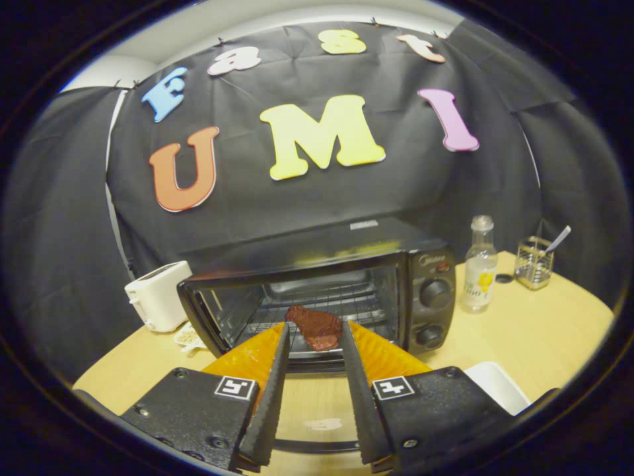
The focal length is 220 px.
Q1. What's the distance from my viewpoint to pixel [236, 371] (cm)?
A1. 7.9 cm

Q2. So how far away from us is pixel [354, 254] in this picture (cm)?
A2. 23.5 cm

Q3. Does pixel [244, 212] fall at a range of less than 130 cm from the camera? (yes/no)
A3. Yes

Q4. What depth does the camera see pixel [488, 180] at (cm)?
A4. 56.5 cm

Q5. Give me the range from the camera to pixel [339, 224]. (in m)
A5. 0.634 m

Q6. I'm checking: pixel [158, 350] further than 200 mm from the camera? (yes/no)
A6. Yes

